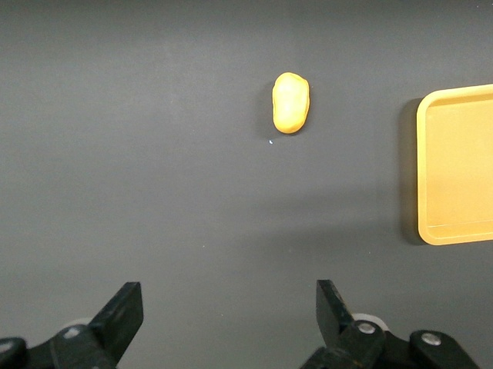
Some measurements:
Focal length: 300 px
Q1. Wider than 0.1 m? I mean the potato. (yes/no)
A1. no

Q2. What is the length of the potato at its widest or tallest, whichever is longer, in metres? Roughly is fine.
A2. roughly 0.09 m

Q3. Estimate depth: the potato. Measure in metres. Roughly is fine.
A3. roughly 0.46 m

